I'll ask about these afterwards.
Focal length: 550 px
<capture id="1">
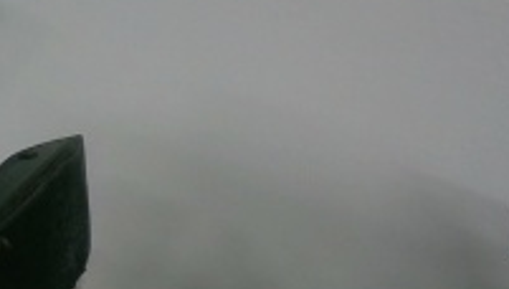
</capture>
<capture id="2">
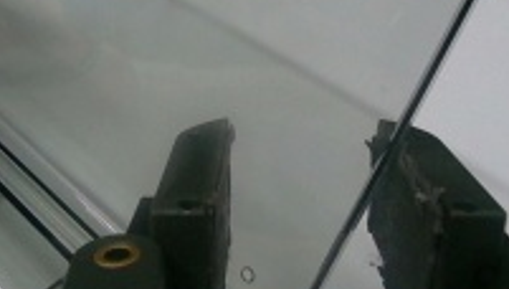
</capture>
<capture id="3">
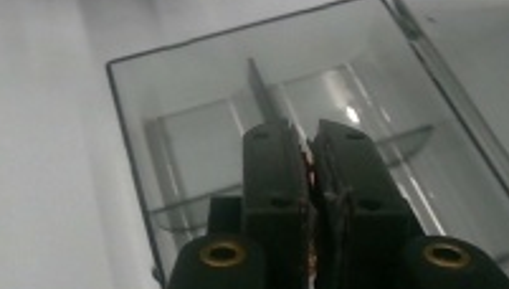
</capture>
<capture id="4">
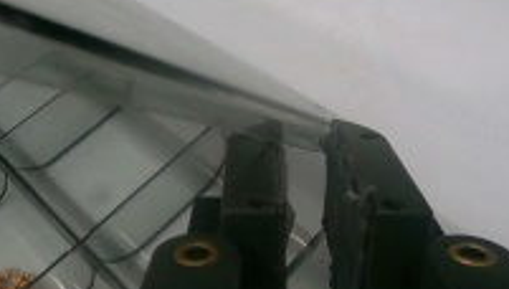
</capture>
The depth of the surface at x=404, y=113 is 20.5 centimeters.
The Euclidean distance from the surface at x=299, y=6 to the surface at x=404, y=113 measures 7.8 centimeters.
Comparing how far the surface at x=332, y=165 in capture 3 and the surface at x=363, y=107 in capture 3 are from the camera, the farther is the surface at x=363, y=107 in capture 3.
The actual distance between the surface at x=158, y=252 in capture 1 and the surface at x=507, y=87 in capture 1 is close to 11.0 centimeters.
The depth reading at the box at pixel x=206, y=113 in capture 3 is 25.9 centimeters.
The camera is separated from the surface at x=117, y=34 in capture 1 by 17.3 centimeters.
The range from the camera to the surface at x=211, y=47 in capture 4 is 24.4 centimeters.
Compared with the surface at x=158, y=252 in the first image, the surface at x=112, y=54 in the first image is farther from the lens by 3.7 centimeters.
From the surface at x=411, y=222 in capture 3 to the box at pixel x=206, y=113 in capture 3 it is 18.7 centimeters.
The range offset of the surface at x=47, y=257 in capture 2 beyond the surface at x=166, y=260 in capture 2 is 9.8 centimeters.
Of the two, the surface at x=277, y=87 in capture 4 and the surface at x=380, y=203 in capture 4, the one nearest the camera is the surface at x=380, y=203 in capture 4.
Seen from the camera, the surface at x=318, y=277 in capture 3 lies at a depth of 9.2 centimeters.
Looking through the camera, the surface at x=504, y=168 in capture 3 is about 24.3 centimeters away.
